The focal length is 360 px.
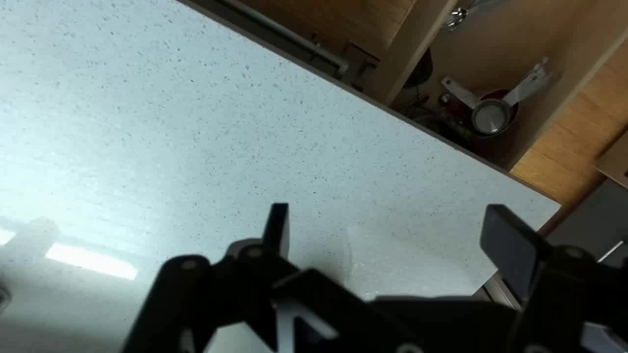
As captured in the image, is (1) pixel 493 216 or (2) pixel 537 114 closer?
(1) pixel 493 216

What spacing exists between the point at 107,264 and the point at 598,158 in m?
2.039

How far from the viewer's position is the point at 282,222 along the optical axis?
13.8 centimetres

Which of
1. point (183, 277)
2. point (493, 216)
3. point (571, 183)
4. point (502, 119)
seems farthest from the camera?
point (571, 183)

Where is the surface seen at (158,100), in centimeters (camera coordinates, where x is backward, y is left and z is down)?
(-45.5, 20.0, -9.7)

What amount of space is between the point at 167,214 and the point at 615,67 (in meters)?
1.760

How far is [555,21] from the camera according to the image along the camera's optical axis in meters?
0.600

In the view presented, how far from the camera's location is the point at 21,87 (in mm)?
428

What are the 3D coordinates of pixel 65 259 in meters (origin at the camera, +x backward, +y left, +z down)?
(-0.600, 0.419, 0.136)

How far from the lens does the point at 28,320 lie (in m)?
0.680

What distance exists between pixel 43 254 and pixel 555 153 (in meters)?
1.900

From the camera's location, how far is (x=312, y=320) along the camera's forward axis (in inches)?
3.28

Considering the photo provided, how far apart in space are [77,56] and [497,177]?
0.605 meters

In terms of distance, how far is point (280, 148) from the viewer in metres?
0.515

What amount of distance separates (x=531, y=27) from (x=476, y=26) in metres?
0.098

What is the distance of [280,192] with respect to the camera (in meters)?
0.563

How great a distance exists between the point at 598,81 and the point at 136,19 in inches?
68.83

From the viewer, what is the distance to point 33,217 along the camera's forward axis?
1.785ft

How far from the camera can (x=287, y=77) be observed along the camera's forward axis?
0.456m

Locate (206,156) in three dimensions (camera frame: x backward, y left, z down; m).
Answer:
(-0.511, 0.156, -0.030)

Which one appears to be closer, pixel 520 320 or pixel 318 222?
pixel 520 320

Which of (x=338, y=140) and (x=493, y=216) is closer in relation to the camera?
(x=493, y=216)

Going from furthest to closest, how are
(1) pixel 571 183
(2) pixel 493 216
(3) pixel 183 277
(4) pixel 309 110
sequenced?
(1) pixel 571 183
(4) pixel 309 110
(2) pixel 493 216
(3) pixel 183 277
